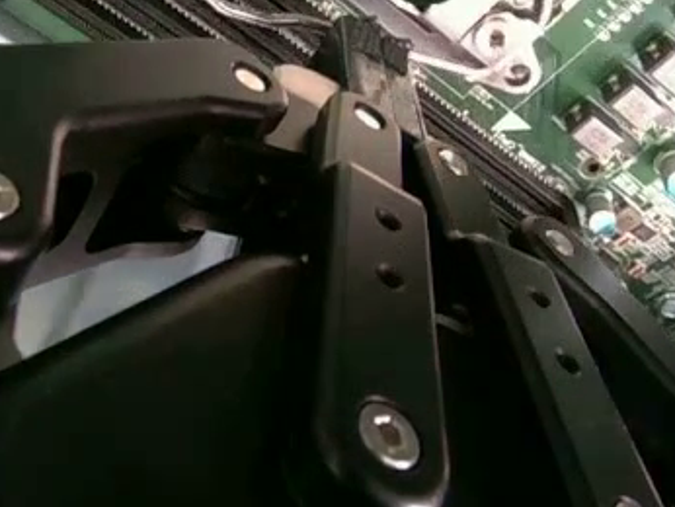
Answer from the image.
Prompt: Please verify whether the lens is less than 0.04 meters from the spot at pixel <590, 449>. (Y/N)
Response: N

Prompt: In this picture, how far from the camera is the spot at pixel <580, 394>, in m? Digits only.
Response: 0.090

Prompt: Give me the depth of the spot at pixel <248, 322>. [m] Digits only.
Response: 0.084

Prompt: Estimate the camera's range to the spot at pixel <125, 158>. [m] Digits only.
Response: 0.099

Prompt: Tell me how far into the scene the spot at pixel <478, 2> sits, measured from the camera. [m] Digits only.
Response: 0.156

Prompt: Please determine how far apart the spot at pixel <125, 158> and the spot at pixel <248, 322> are. [m] Digits only.
Response: 0.031

Prompt: Need depth of the spot at pixel <451, 129> from the camera. [m] Digits only.
Response: 0.179

Prompt: How far does the camera sit from the spot at pixel <420, 312>, in m? Digits only.
Response: 0.088

